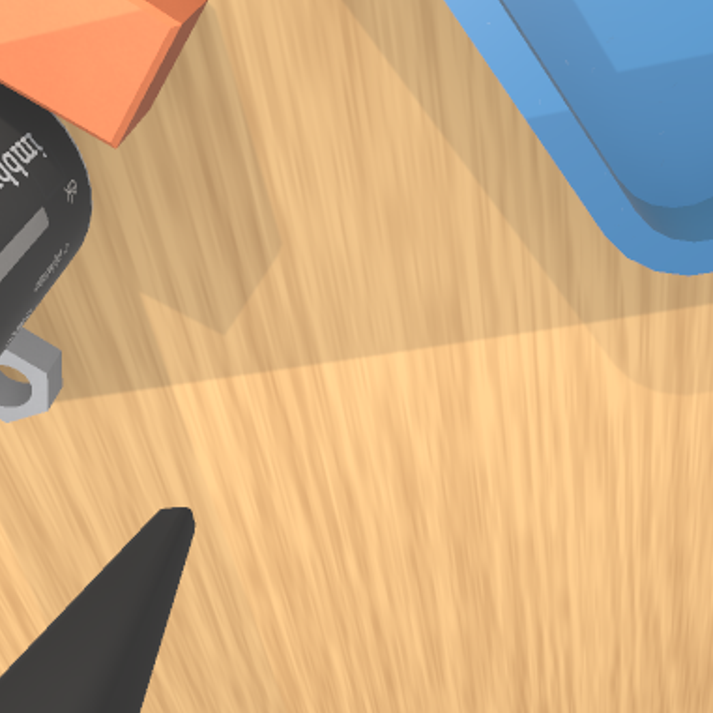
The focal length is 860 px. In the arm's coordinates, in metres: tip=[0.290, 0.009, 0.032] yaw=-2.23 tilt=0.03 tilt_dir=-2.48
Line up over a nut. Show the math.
Nut: at (14, 392)
Spot straight below the gripper: (492, 198)
Error right in the image ≈ -0.119 m
Error up in the image ≈ -0.043 m
Image right, in the arm's axes = (cos(yaw), sin(yaw)) = (cos(-2.23), sin(-2.23)) = (-0.612, -0.790)
Image up, in the arm's axes = (-sin(yaw), cos(yaw)) = (0.790, -0.612)
Move = error right × image right + error up × image up = -0.119 × (-0.612, -0.790) + (-0.043) × (0.790, -0.612) = (0.039, 0.120) m
Goal = tip + move = (0.290, 0.009) + (0.039, 0.120) = (0.329, 0.129) m
Distance to move = √(0.039² + 0.120²) = 0.126 m
Lined up before the move (within 0.02 m)? 0.126 ≥ 0.02, so no
